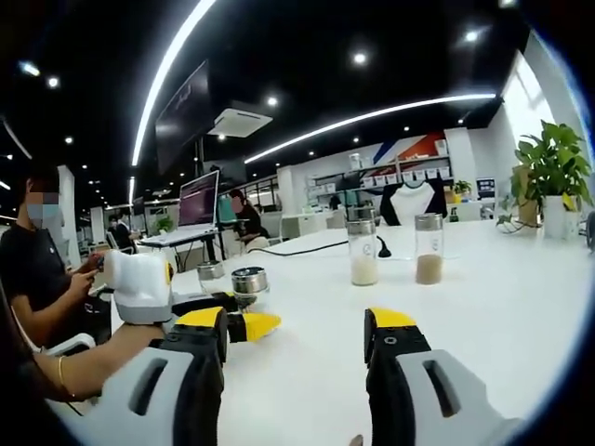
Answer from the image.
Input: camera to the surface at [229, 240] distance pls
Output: Around 2.18 meters.
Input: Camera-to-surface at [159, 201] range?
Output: Around 4.91 meters.
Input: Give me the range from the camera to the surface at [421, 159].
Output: Around 3.95 meters.
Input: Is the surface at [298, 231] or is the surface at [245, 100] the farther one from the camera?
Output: The surface at [298, 231].
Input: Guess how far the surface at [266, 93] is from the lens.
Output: Around 2.76 meters.
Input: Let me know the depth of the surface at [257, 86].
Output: Around 2.52 meters.
